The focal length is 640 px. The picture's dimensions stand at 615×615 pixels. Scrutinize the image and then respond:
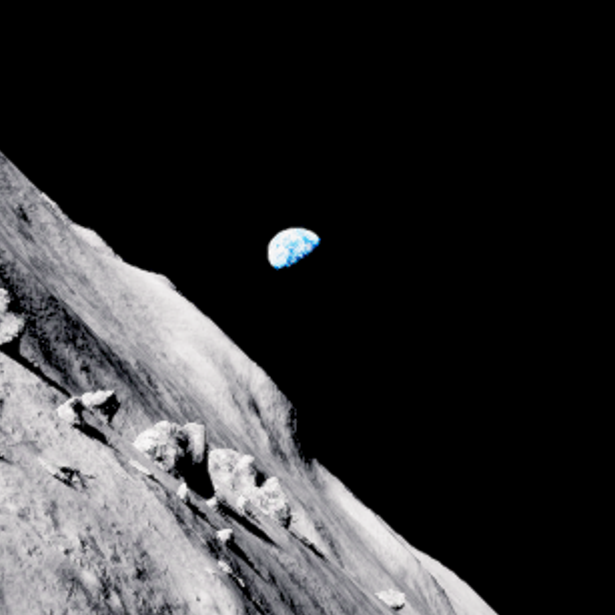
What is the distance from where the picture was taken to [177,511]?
50.4 m

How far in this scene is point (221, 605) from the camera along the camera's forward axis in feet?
114

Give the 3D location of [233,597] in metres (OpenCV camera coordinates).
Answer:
(-4.61, 16.97, 37.38)

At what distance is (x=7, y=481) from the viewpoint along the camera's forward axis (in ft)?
90.8

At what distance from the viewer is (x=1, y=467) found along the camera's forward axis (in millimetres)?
29177

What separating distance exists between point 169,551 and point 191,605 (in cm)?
563

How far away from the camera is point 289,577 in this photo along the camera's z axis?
76.6m

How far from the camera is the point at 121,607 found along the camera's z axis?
23405mm

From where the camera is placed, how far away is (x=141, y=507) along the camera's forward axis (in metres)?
41.6

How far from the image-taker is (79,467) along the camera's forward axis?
3989cm

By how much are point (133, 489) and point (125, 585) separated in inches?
752

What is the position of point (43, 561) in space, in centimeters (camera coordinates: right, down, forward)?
(-943, 906, 2140)

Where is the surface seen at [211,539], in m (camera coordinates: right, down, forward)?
(-8.26, 19.13, 52.22)

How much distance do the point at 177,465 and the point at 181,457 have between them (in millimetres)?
1417

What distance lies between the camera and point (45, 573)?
67.2ft

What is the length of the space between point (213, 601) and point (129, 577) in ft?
26.5
